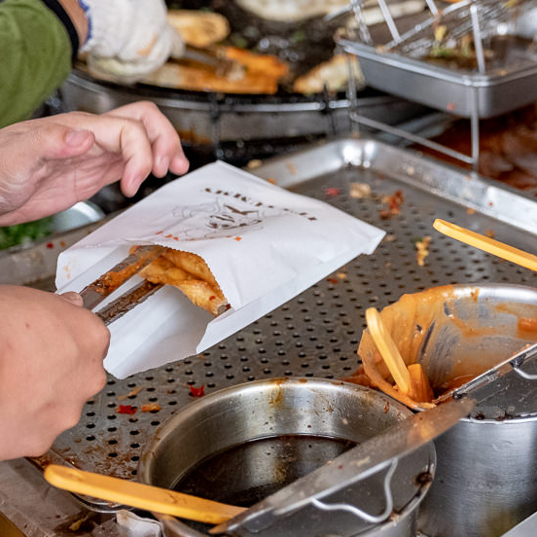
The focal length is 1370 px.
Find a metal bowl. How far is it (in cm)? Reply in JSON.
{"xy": [505, 409], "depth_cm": 75.7}
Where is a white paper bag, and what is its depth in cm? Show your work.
Pixel: (233, 249)
Endpoints: (58, 290), (382, 232)
Apparent size = sqrt((382 - 58)^2 + (290 - 232)^2) = 329 px
Real size ≈ 21.5 cm
Distance from the camera = focal length * real size / apparent size = 1370 * 21.5 / 329 = 89.5 cm
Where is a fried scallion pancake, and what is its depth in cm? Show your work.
Pixel: (217, 82)
Endpoints: (143, 79), (287, 71)
Apparent size = sqrt((287 - 143)^2 + (79 - 71)^2) = 144 px
Real size ≈ 14.4 cm
Distance from the camera = focal length * real size / apparent size = 1370 * 14.4 / 144 = 137.0 cm
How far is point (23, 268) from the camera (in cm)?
100.4
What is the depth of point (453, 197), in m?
1.11
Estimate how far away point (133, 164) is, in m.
0.86
